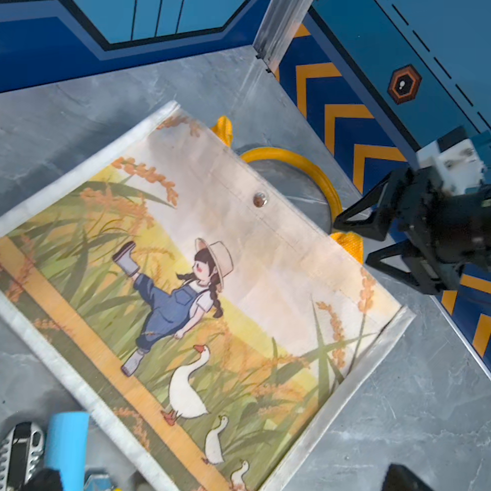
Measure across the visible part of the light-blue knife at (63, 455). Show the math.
Real size ≈ 3.0 cm
Edge pixels: (45, 454), (86, 457)
Size in the image = √((86 - 45)² + (457 - 454)²) = 41 px
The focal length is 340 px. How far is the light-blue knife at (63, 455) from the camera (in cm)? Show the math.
Depth = focal length · real size / size in the image = 340 · 3.0 / 41 = 24.9 cm
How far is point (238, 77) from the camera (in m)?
0.515
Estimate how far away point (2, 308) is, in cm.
28.5
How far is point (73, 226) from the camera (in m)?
0.319
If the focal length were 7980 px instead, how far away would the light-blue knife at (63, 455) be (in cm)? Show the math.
Depth = focal length · real size / size in the image = 7980 · 3.0 / 41 = 583.9 cm
